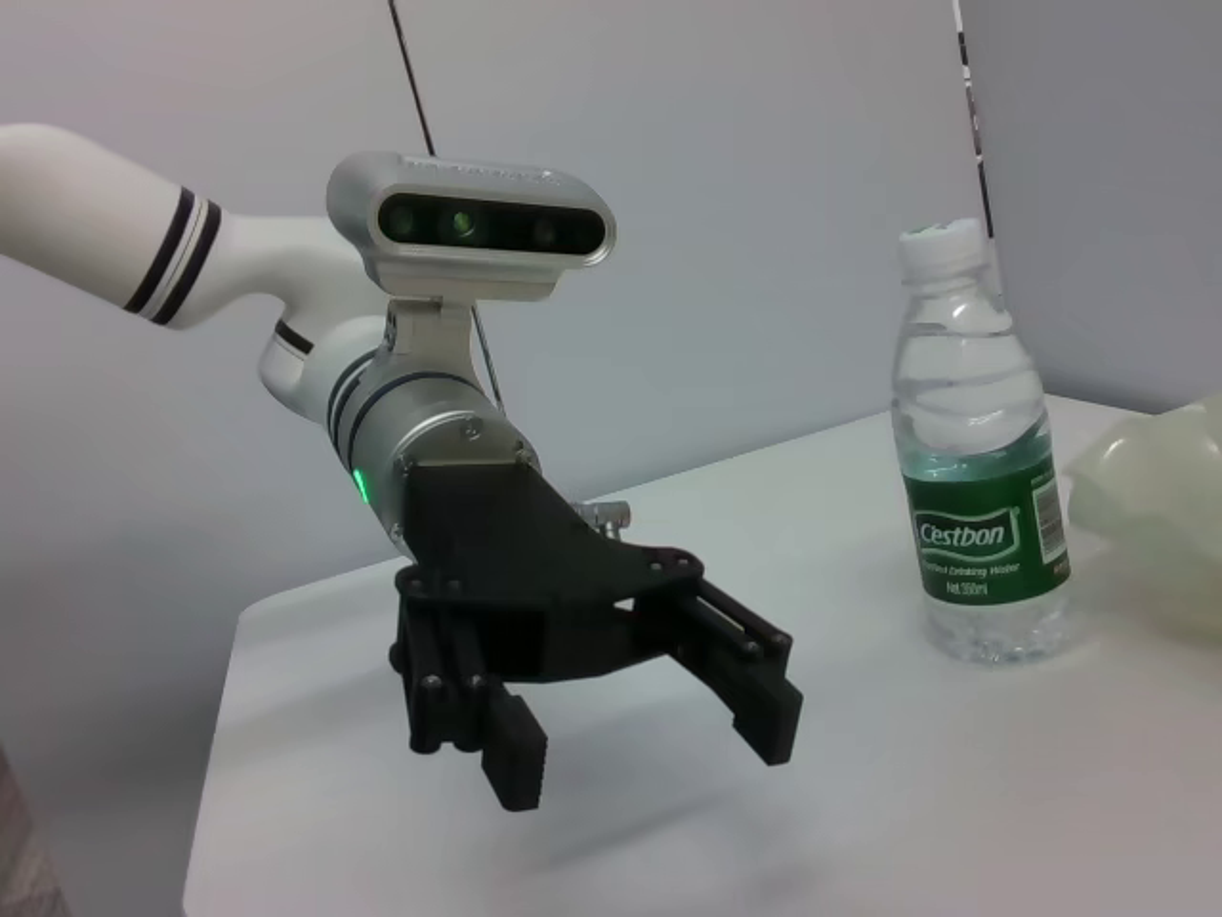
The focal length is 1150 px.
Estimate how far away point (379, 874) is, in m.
0.431
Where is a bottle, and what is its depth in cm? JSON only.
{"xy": [969, 415], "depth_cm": 45.0}
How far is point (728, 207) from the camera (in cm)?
86.7
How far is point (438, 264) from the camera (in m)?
0.372
